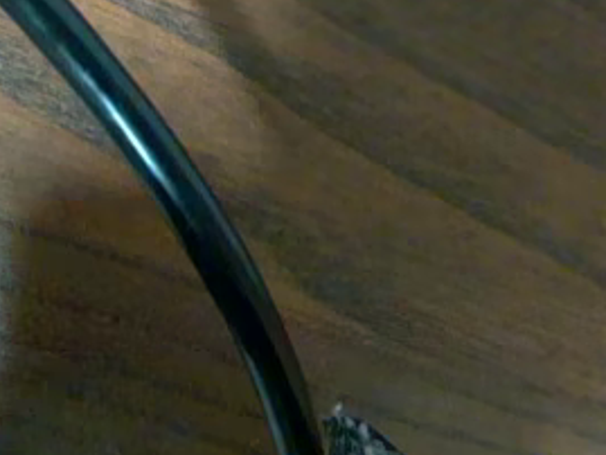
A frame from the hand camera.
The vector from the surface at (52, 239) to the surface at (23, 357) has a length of 16 mm.
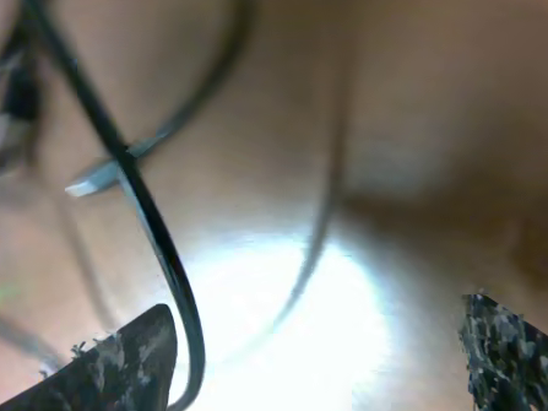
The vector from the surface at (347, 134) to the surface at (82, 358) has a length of 91 mm.
